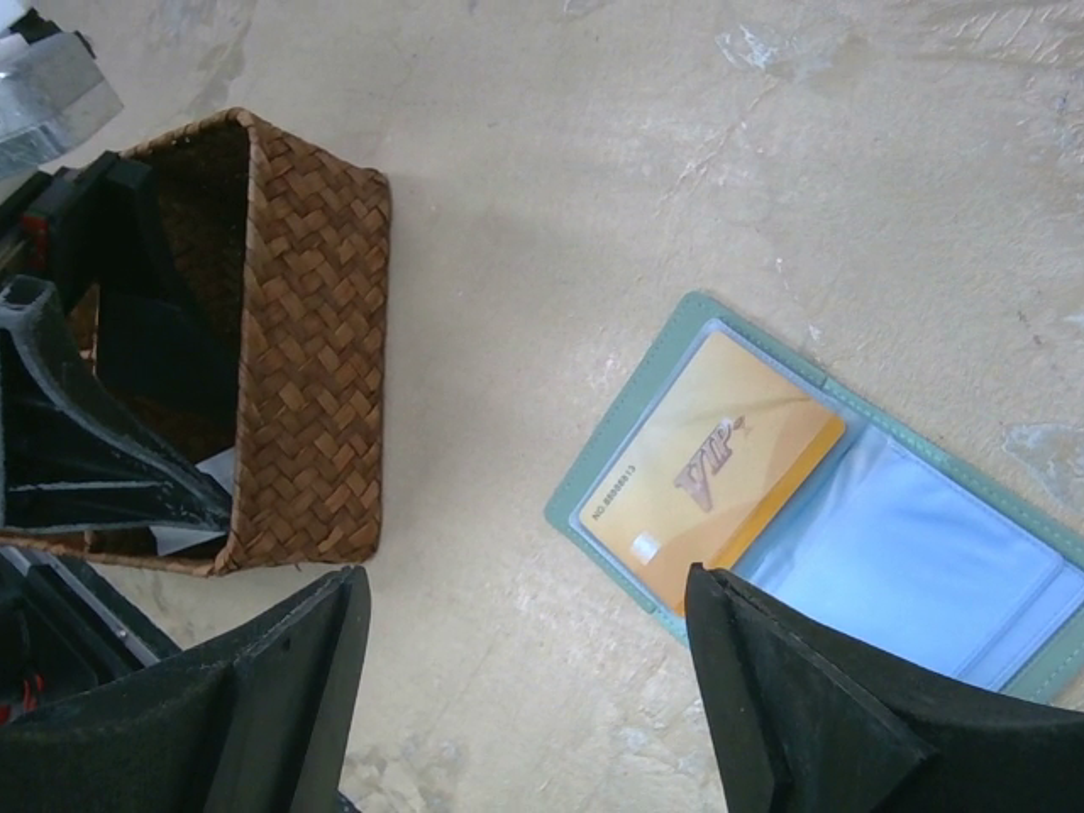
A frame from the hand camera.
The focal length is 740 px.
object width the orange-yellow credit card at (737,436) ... 5.5 centimeters.
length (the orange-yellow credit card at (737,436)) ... 8.5 centimeters.
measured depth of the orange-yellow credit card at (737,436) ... 24.7 centimeters.
